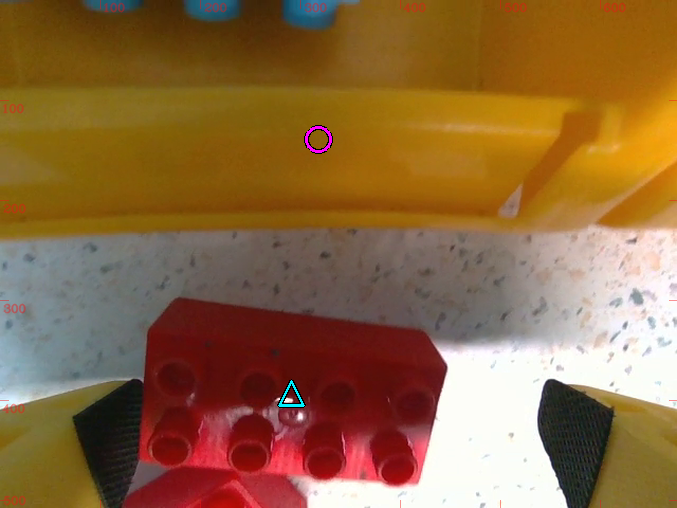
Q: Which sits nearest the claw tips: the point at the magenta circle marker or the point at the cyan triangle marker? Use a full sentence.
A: If you compare the point at the magenta circle marker and the point at the cyan triangle marker, the one nearest the gripper jaws is the point at the cyan triangle marker.
